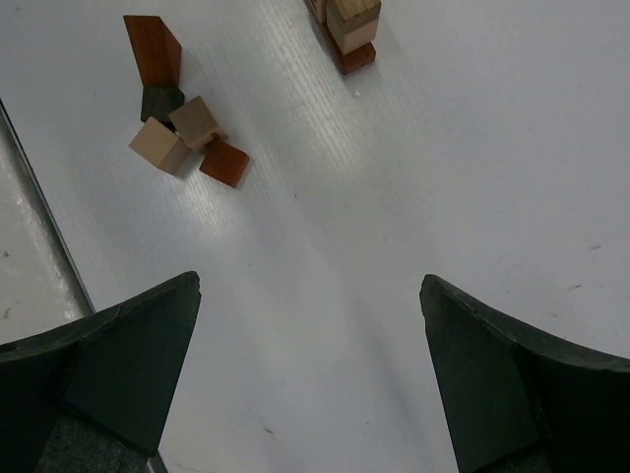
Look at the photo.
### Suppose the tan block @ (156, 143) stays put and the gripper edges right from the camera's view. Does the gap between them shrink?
No

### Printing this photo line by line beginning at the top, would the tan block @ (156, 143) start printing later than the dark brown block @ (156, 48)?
Yes

